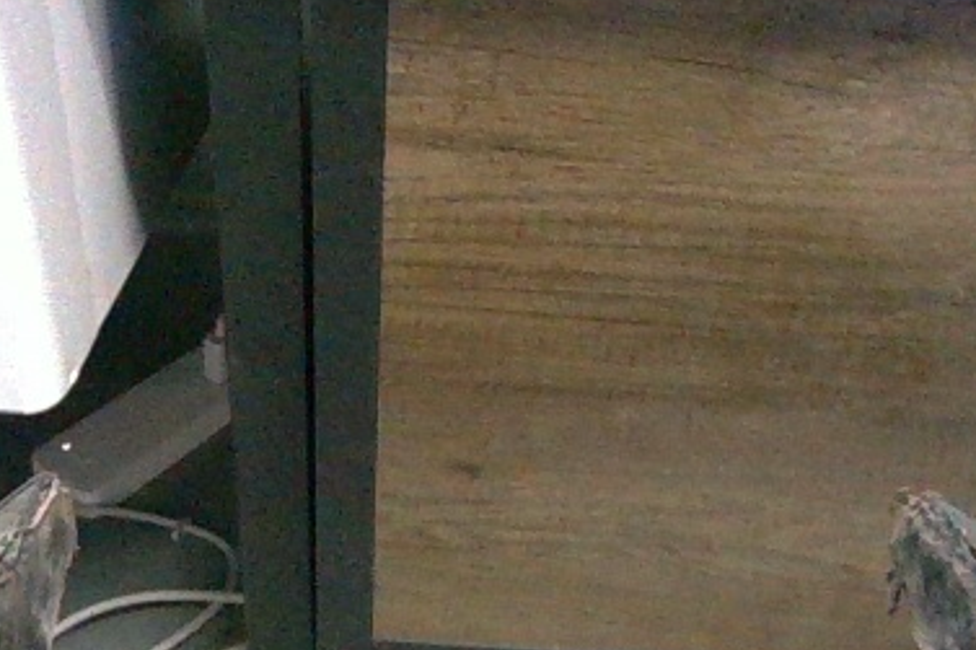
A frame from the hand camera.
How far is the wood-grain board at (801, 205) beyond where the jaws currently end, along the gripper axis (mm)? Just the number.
283
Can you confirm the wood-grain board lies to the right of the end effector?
Yes.
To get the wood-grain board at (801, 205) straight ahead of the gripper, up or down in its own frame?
down
